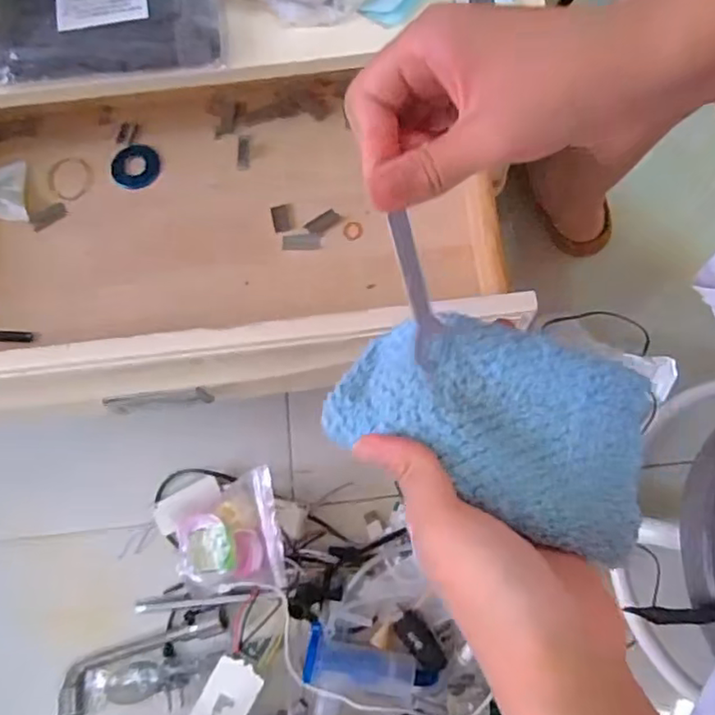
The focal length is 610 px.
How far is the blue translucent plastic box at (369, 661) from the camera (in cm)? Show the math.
Edge pixels: (308, 638), (436, 683)
Real span ≈ 12.6 cm
Span in pixels = √((436 - 308)² + (683 - 638)²) = 136 px
Depth = focal length · real span / span in pixels = 610 · 12.6 / 136 = 56.5 cm
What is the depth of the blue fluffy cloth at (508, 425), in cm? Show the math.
Edge pixels: (323, 404), (640, 515)
Real span ≈ 14.7 cm
Span in pixels = √((640 - 323)² + (515 - 404)²) = 336 px
Depth = focal length · real span / span in pixels = 610 · 14.7 / 336 = 26.7 cm
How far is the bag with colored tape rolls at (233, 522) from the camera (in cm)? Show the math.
Edge pixels: (260, 467), (260, 591)
Real span ≈ 11.7 cm
Span in pixels = 591 - 467 = 124 px
Depth = focal length · real span / span in pixels = 610 · 11.7 / 124 = 57.6 cm
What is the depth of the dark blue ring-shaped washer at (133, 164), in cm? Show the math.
Edge pixels: (110, 167), (161, 167)
Real span ≈ 4.8 cm
Span in pixels = 161 - 110 = 51 px
Depth = focal length · real span / span in pixels = 610 · 4.8 / 51 = 57.4 cm
